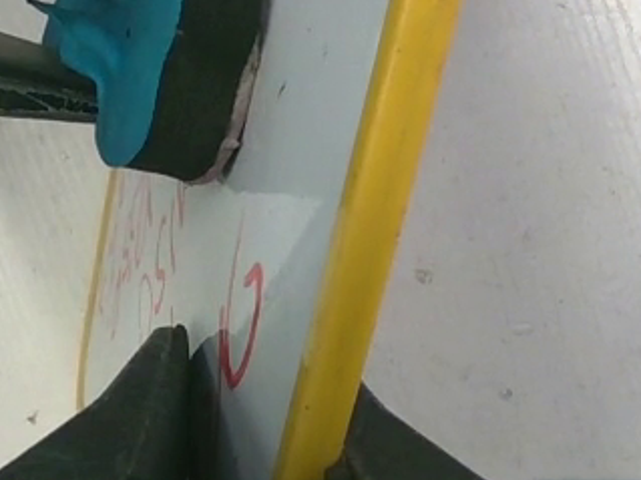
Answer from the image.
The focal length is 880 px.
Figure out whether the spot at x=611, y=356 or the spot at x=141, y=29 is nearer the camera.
the spot at x=141, y=29
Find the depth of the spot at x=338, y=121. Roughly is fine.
approx. 9 cm
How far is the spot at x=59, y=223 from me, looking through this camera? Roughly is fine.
approx. 30 cm
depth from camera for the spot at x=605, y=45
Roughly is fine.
approx. 24 cm
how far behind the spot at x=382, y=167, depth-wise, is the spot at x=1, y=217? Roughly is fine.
approx. 22 cm
